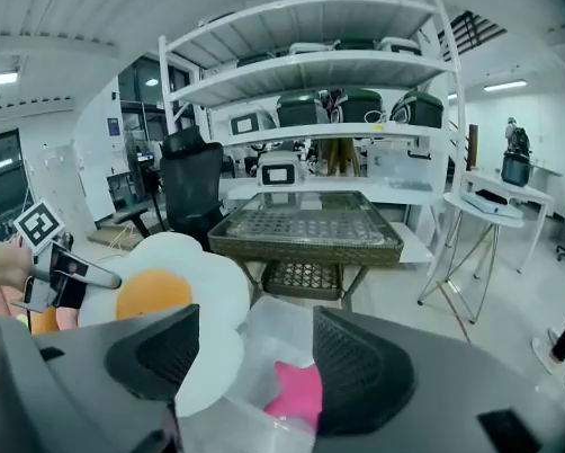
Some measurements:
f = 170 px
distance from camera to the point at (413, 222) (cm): 145.2
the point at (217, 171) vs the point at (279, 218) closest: point at (279, 218)
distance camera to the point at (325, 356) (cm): 7.6
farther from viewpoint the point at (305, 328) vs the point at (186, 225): point at (186, 225)
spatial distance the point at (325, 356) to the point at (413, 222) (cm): 184.4
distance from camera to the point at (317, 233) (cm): 51.8
